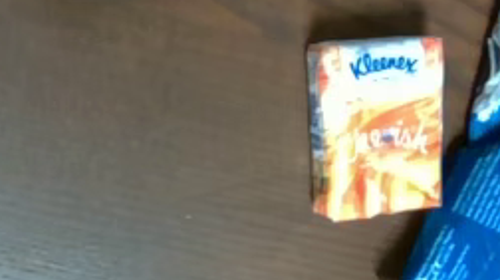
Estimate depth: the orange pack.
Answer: Around 25.9 cm.
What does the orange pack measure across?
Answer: Around 5.5 cm.
